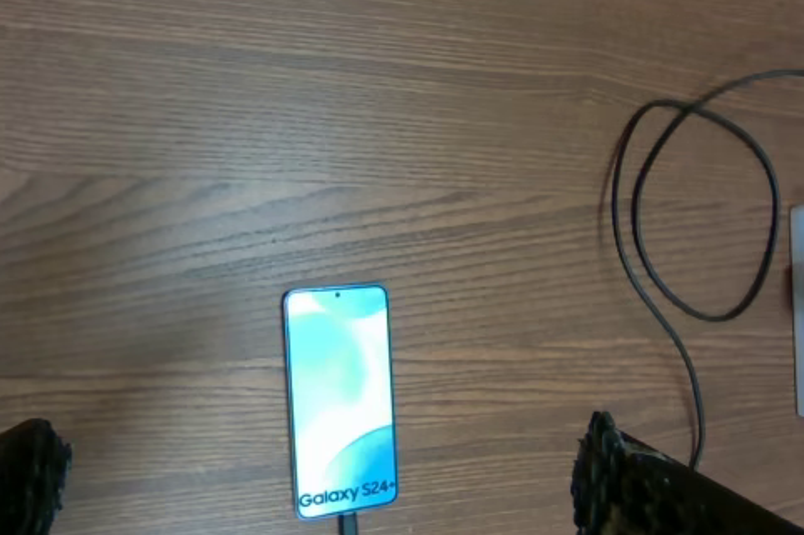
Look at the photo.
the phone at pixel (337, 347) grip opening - 7.5 centimetres.
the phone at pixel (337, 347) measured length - 15.7 centimetres.
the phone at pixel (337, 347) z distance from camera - 37.5 centimetres.
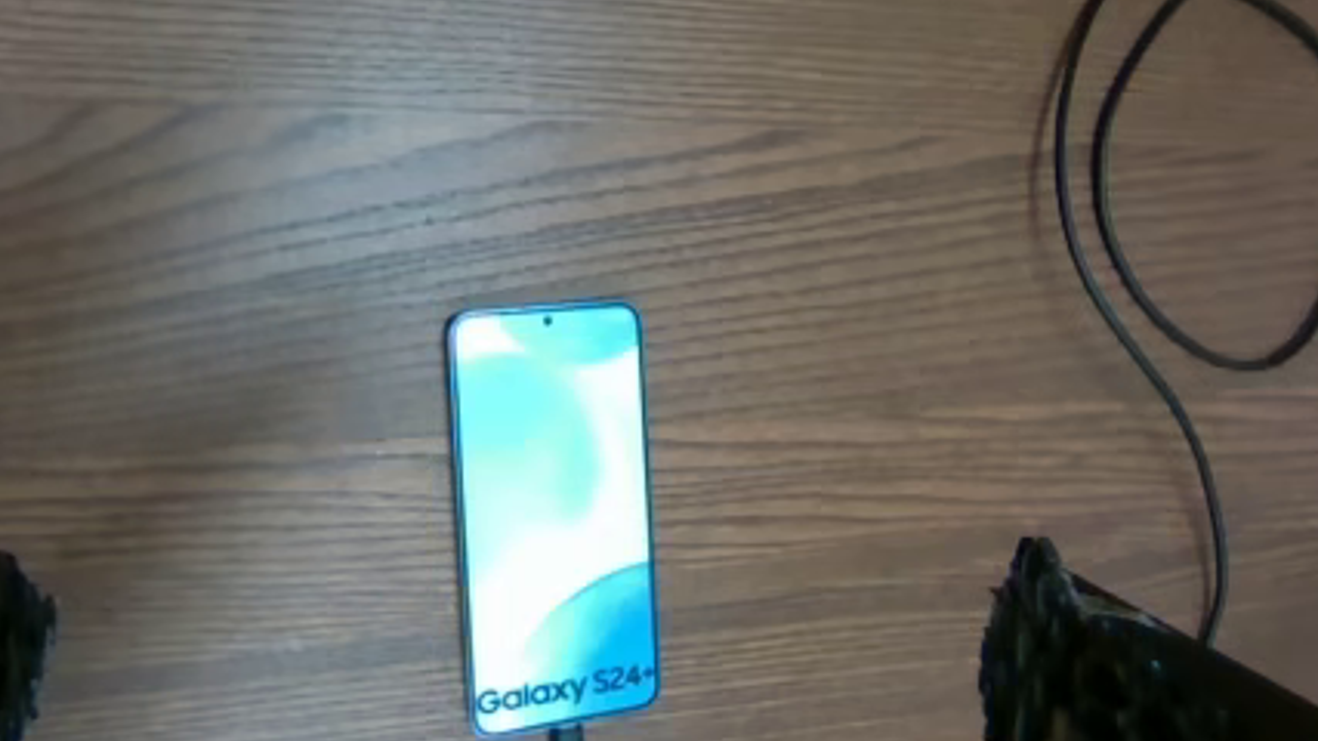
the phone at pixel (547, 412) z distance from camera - 37.5 centimetres.
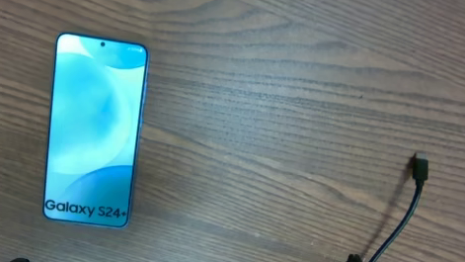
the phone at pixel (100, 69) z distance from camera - 25.9 centimetres.
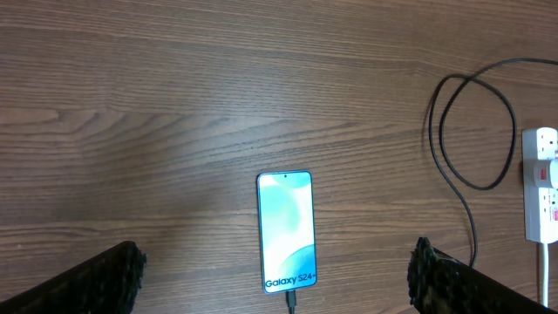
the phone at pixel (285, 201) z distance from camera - 37.5 centimetres.
